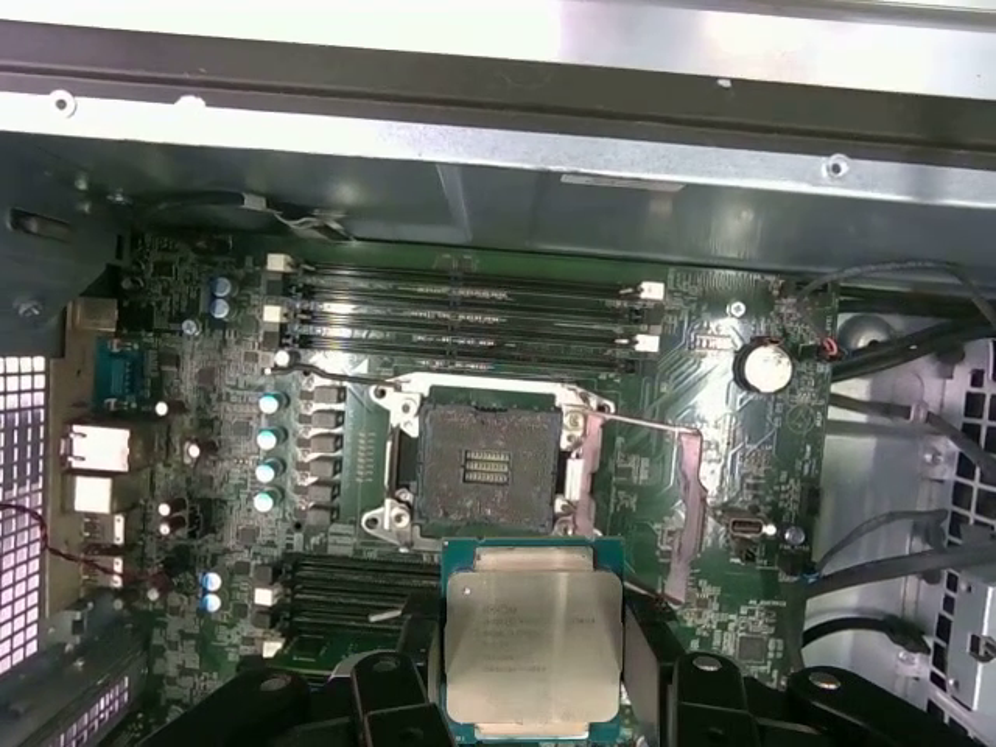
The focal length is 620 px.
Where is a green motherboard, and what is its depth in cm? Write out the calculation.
Location: (204, 391)
Endpoints: (153, 477), (819, 477)
Apparent span = 819 - 153 = 666 px
True span ≈ 28.9 cm
Depth = focal length · true span / apparent span = 620 · 28.9 / 666 = 26.9 cm
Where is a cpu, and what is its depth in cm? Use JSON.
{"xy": [529, 645], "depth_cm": 14.5}
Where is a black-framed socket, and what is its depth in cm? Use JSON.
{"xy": [486, 461], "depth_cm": 26.1}
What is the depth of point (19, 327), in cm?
19.7
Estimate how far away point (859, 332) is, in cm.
27.7
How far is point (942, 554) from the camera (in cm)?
20.0
